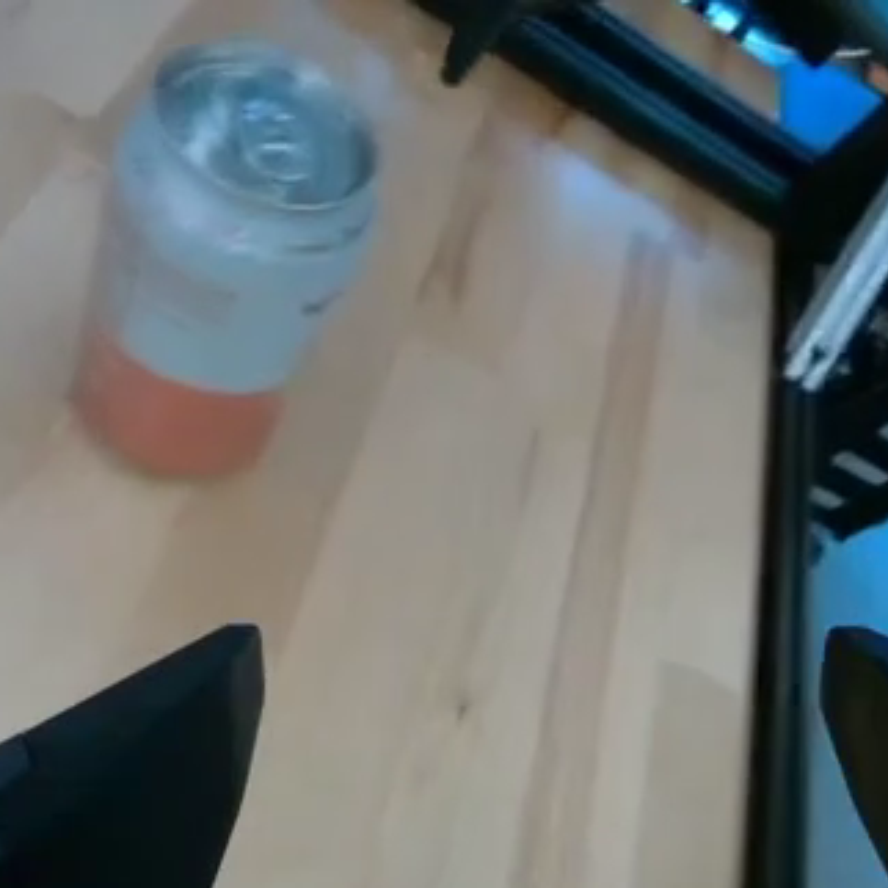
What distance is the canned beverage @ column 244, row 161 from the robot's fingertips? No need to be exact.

15 cm

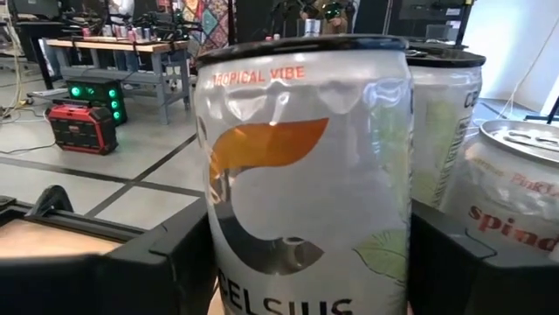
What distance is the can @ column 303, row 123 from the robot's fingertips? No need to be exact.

6 cm

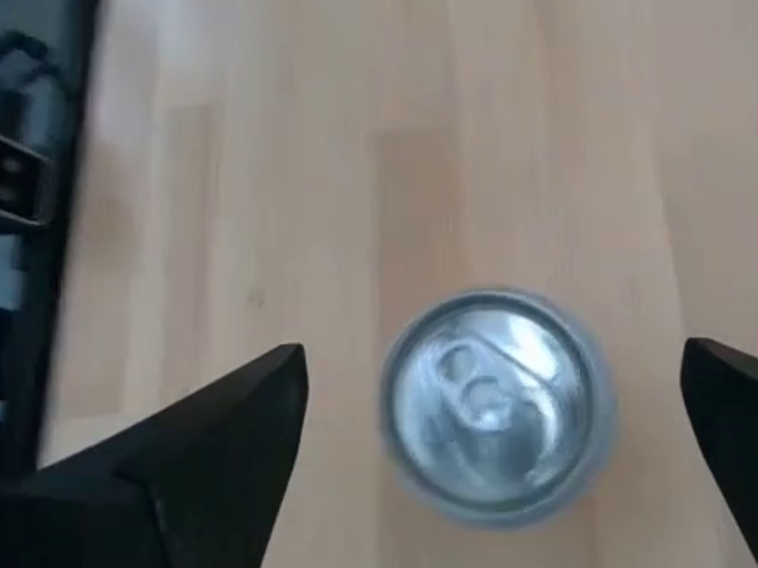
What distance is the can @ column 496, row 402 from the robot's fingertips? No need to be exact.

3 cm

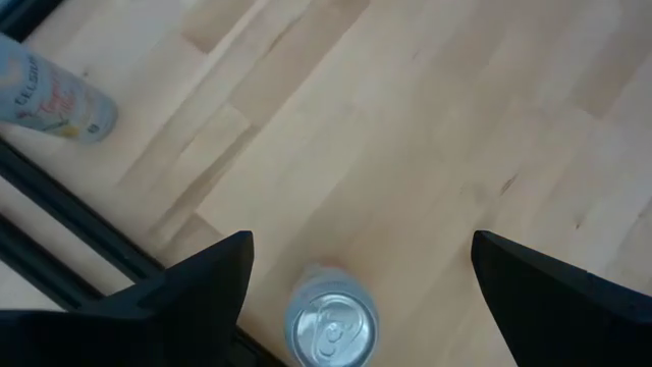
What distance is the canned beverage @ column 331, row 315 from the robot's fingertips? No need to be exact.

12 cm

